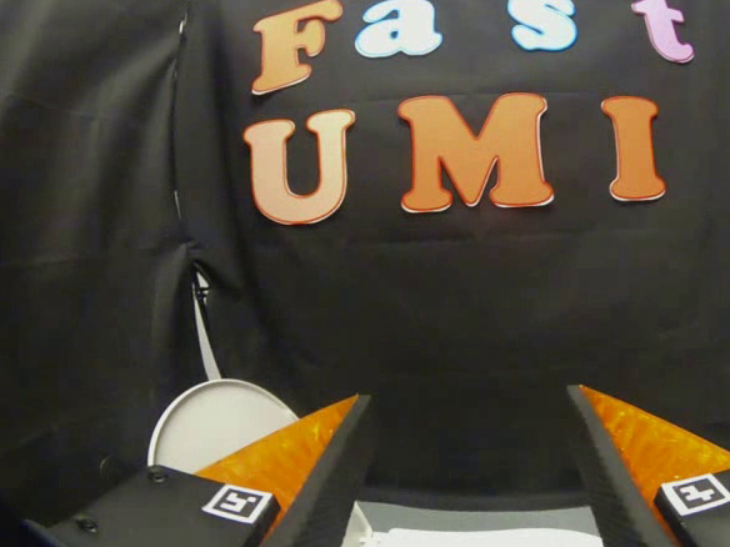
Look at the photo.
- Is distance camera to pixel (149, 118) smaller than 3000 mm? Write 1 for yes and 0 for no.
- 1
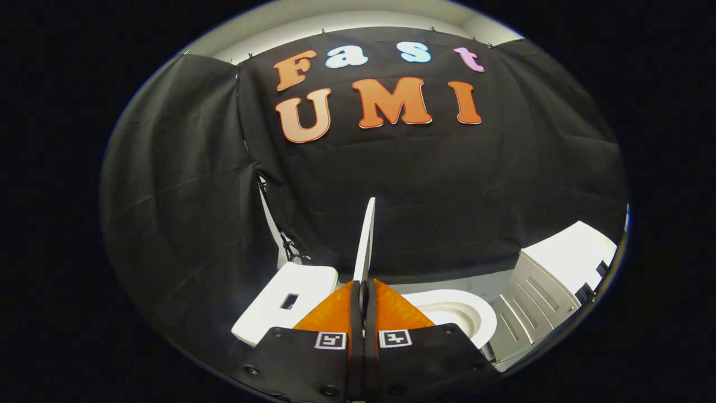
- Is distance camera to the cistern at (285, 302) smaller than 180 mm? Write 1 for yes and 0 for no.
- 0
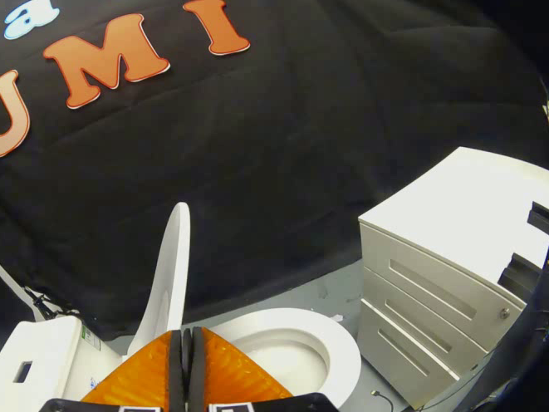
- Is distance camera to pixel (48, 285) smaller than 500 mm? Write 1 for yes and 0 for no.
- 0
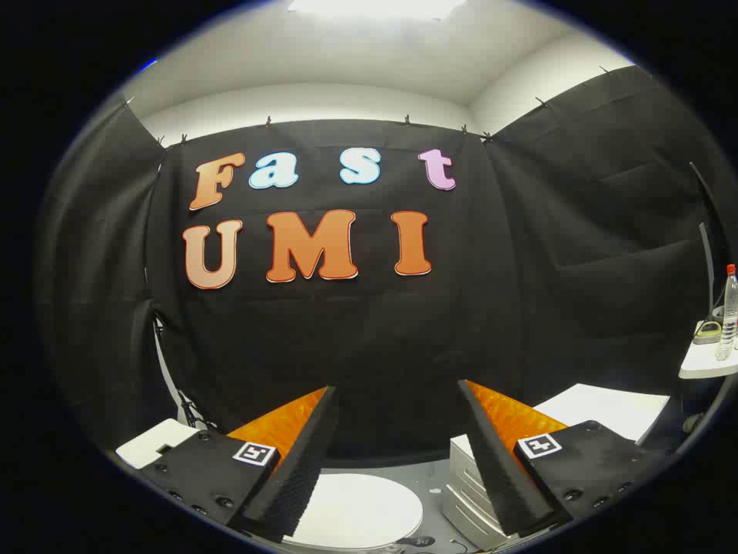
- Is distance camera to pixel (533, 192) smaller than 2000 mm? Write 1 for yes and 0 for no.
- 1
